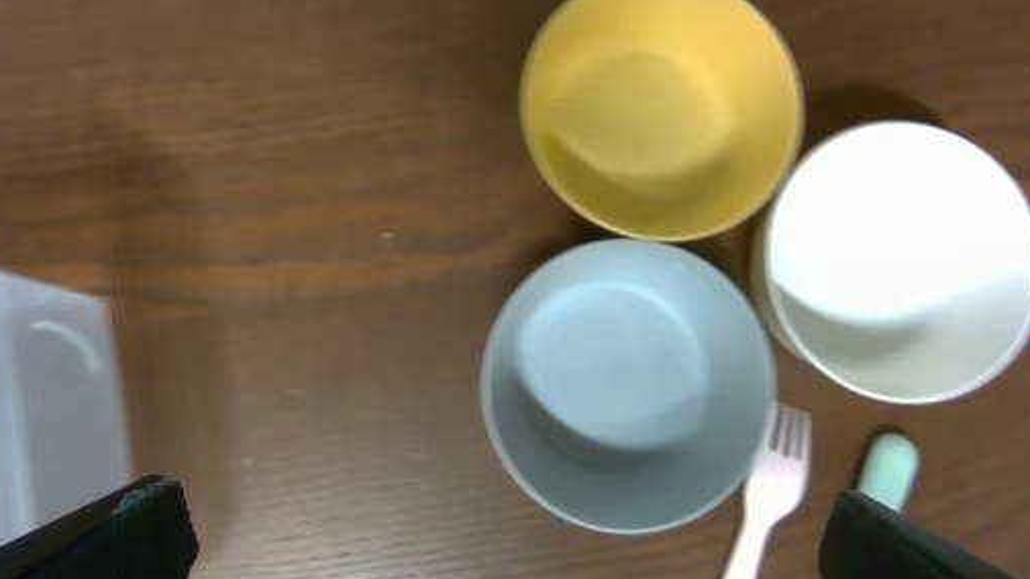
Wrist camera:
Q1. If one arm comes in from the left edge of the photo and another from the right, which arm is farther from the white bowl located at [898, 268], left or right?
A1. Left

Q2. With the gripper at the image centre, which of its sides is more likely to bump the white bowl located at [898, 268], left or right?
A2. Right

